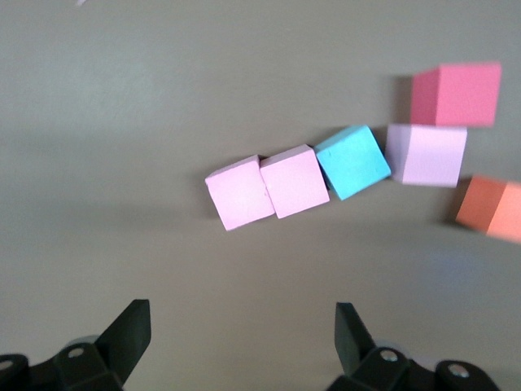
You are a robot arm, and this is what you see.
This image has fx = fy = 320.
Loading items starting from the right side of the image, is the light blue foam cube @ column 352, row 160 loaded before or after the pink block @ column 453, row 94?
After
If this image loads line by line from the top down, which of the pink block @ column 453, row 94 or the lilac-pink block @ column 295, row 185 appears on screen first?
The pink block
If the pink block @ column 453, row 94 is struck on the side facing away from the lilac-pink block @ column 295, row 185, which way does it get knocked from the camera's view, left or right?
Left
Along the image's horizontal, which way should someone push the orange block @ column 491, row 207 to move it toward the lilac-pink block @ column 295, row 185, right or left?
Left
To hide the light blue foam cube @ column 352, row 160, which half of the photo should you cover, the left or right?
Right
